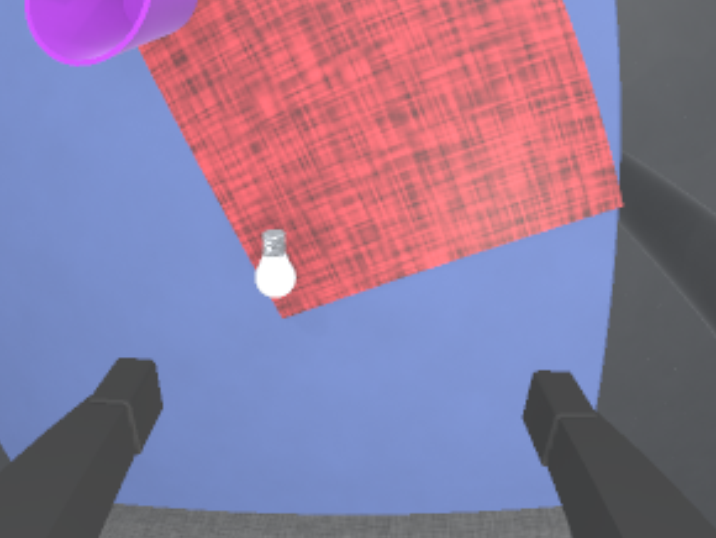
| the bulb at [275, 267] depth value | 32.2 cm |
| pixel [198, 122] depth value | 31.0 cm |
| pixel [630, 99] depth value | 84.7 cm |
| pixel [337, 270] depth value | 34.2 cm |
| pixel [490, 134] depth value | 29.6 cm |
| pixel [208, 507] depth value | 46.1 cm |
